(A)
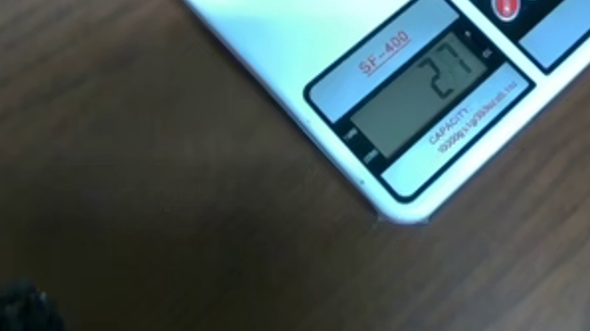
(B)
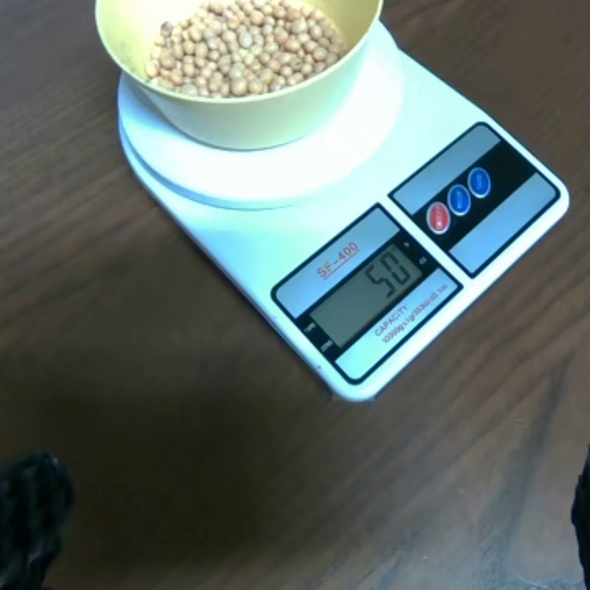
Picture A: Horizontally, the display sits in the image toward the right.
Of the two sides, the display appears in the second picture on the right.
